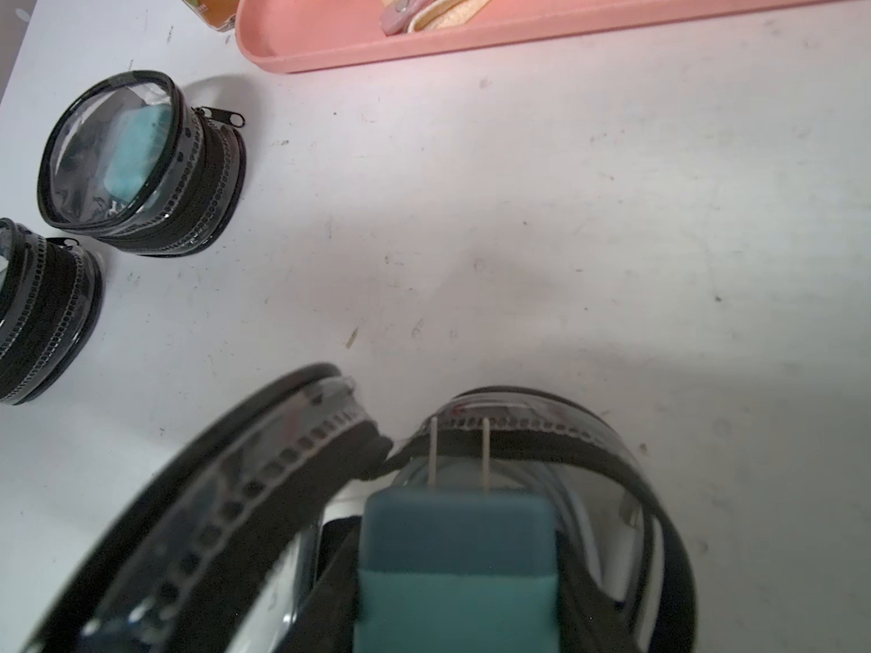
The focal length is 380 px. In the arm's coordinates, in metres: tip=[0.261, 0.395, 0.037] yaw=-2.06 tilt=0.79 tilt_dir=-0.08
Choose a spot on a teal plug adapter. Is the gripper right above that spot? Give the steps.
Teal plug adapter: pixel (457, 527)
Going straight down, the gripper lands at: (457, 550)
Offset right in the picture ≈ 0.008 m
Offset up in the picture ≈ 0.009 m
Picture right, in the arm's axes = (cos(yaw), sin(yaw)) = (cos(-2.06), sin(-2.06)) = (-0.470, -0.883)
Picture up, in the arm's axes = (-sin(yaw), cos(yaw)) = (0.883, -0.470)
Move = offset right · picture right + offset up · picture up = 0.008 · (-0.470, -0.883) + 0.009 · (0.883, -0.470) = (0.004, -0.011) m
Goal = tip + move = (0.261, 0.395) + (0.004, -0.011) = (0.265, 0.384) m
Length of the move = √(0.004² + (-0.011)²) = 0.012 m
Lined up (within 0.02 m)? 0.012 < 0.02, so yes
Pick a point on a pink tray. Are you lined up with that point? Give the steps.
Pink tray: pixel (504, 35)
Going straight down, the gripper lands at: (457, 550)
Offset right in the picture ≈ 0.012 m
Offset up in the picture ≈ 0.163 m
Picture right, in the arm's axes = (cos(yaw), sin(yaw)) = (cos(-2.06), sin(-2.06)) = (-0.470, -0.883)
Picture up, in the arm's axes = (-sin(yaw), cos(yaw)) = (0.883, -0.470)
Move = offset right · picture right + offset up · picture up = 0.012 · (-0.470, -0.883) + 0.163 · (0.883, -0.470) = (0.138, -0.087) m
Goal = tip + move = (0.261, 0.395) + (0.138, -0.087) = (0.399, 0.308) m
Length of the move = √(0.138² + (-0.087)²) = 0.163 m
Lined up (within 0.02 m)? 0.163 ≥ 0.02, so no
